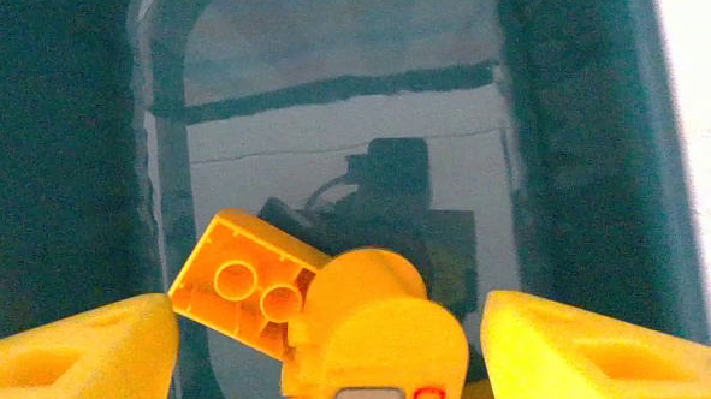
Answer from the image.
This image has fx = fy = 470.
### Is the upturned brick at (x=248, y=275) at a distance of less than 0.074 meters from the tips of the gripper fingers?
A. No B. Yes
B

### Would you say the yellow-brick teal tub at (x=49, y=90) is left or right of the gripper?
A. left B. right
A

### If the end effector travels 0.1 meters straight along where it's pointed, does it stop short of the yellow-brick teal tub at (x=49, y=90)?
A. Yes B. No
B

